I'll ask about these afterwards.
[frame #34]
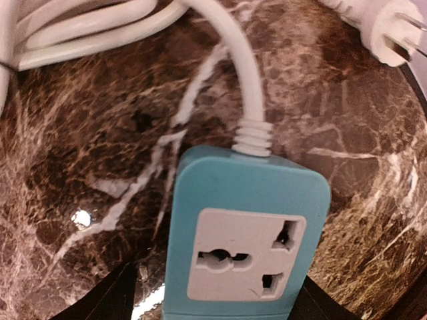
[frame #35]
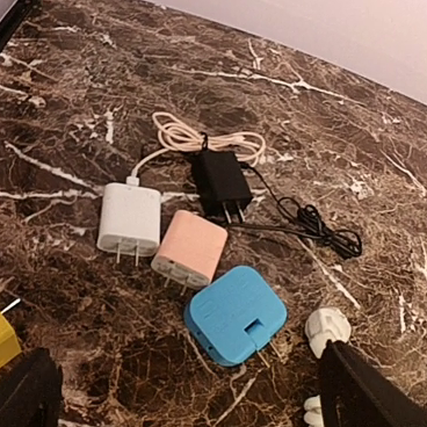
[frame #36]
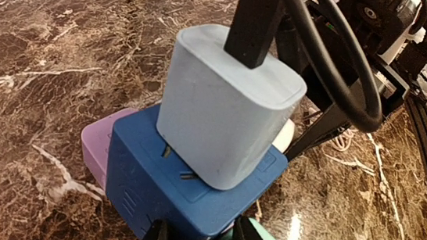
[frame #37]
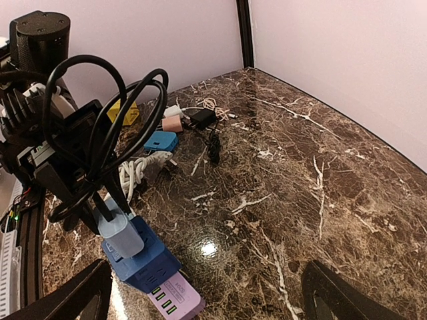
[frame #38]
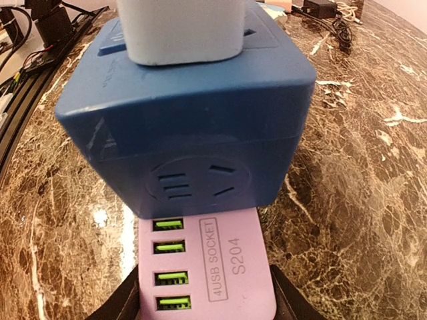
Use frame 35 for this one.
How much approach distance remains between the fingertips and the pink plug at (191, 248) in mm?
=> ~155mm.
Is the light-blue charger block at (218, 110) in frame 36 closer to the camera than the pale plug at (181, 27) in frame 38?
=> Nope.
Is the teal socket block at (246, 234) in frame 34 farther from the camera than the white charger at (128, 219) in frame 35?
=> Nope.
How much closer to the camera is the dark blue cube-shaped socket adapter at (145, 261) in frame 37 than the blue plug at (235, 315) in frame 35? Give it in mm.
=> 49mm.
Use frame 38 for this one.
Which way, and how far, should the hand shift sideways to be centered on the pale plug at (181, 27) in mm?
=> 7mm to the left.
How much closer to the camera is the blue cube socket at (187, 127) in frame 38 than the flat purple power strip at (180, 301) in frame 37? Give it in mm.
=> 165mm.
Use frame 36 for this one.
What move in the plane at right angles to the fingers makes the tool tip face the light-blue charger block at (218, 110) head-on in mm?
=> 4mm to the right and 49mm up.
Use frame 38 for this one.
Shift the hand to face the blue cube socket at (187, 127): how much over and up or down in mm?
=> 5mm to the left and 69mm up.
